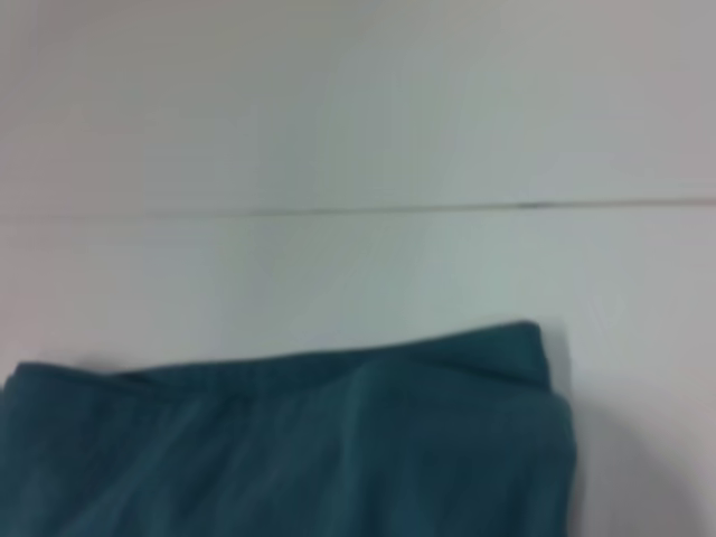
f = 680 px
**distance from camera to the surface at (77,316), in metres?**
From the viewpoint of this photo, the surface at (77,316) is 0.366 metres away.

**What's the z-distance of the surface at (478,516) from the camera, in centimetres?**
In this image, the depth of the surface at (478,516) is roughly 23.6 centimetres.

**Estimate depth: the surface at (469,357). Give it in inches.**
The depth of the surface at (469,357) is 10.9 inches.

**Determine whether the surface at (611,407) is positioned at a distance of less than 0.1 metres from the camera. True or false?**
False.

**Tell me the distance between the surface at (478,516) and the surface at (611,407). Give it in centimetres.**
The distance from the surface at (478,516) to the surface at (611,407) is 6.3 centimetres.

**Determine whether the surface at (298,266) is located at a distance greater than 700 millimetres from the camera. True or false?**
False.

